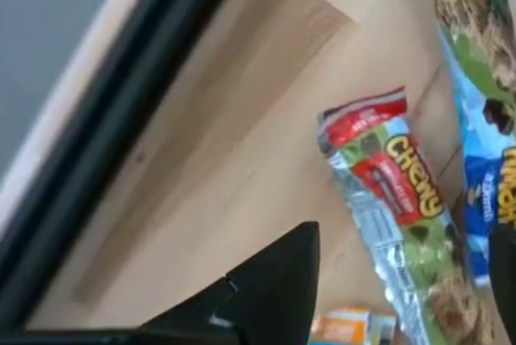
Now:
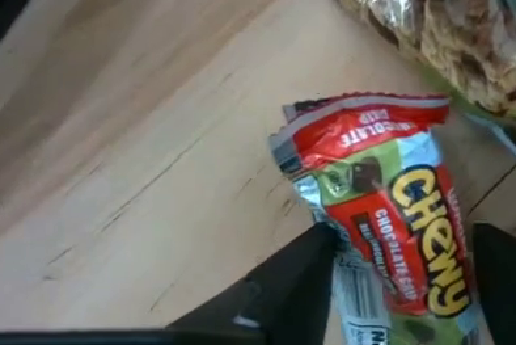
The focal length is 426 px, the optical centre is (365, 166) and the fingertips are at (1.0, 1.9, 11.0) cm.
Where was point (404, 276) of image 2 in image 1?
[403, 198]
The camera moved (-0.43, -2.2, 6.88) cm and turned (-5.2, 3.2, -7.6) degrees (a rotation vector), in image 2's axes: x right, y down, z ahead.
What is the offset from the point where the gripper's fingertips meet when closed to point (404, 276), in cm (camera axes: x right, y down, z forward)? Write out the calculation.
Same point in image 1: (403, 198)
Lens distortion: small
Without the rotation = (403, 198) rotated by (5.2, -3.2, 7.6) degrees = (377, 162)
Parallax in y = 162 - 276 = -114 px
Pixels from centre = 162 - 166 = -4 px
Depth = (focal length · move down - pixels from centre · move ahead) / parallax = (426 · (-2.2) - (-4) · 6.88) / (-114) = (-937.2 - (-27.52)) / (-114) = -909.68 / (-114) = 8.0 cm
Right of the camera = (x - centre x) · depth / focal length = (404 - 365) · 8.0 / 426 = 0.7 cm
Down from the camera = (y - centre y) · depth / focal length = (276 - 166) · 8.0 / 426 = 2.1 cm
From the fingertips = (right, down, depth) - fingertips = (0.7, 2.1, 8.0) - (1.0, 1.9, 11.0) = (-0.3, 0.2, -3.0) cm
Between the fingers? maybe
